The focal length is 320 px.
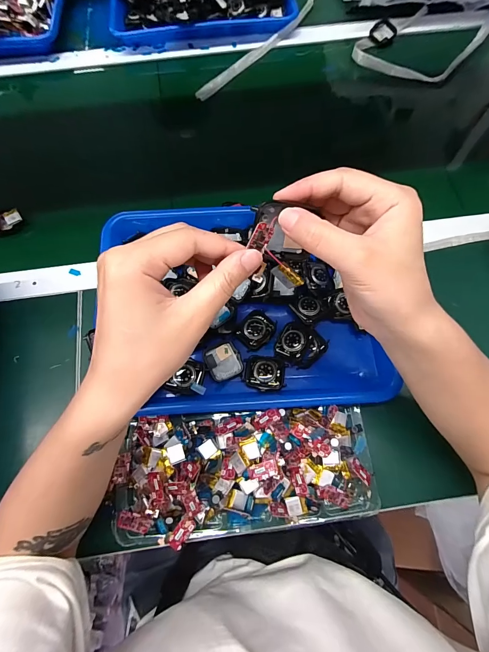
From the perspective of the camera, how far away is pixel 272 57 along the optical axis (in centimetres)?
58.9

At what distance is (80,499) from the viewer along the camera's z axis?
25.1cm

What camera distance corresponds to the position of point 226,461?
33.3cm

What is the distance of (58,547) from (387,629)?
0.856 feet

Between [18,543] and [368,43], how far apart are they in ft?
2.712

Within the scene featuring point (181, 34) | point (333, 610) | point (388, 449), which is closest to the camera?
point (333, 610)

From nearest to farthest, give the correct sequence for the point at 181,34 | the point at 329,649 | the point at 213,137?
the point at 329,649 < the point at 181,34 < the point at 213,137

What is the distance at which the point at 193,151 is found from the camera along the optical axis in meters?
1.077

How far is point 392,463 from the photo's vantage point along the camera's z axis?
1.180 feet

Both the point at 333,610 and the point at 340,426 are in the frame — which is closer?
the point at 333,610

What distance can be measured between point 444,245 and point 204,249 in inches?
15.10

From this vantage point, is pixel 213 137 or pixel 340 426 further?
pixel 213 137

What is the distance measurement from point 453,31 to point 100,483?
88.3cm

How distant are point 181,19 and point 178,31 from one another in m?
0.023

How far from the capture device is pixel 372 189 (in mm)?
194

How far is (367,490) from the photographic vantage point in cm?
32.0

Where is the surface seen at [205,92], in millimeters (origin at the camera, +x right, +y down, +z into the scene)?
(-65, -388, 539)

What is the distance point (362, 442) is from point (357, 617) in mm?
142

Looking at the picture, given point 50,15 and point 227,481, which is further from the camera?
point 50,15

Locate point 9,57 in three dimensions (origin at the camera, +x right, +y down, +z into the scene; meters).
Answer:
(-0.418, -0.476, 0.576)

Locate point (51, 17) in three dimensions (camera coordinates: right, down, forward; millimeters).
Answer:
(-346, -555, 583)

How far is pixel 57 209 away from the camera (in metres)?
0.855

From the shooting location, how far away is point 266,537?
0.421m
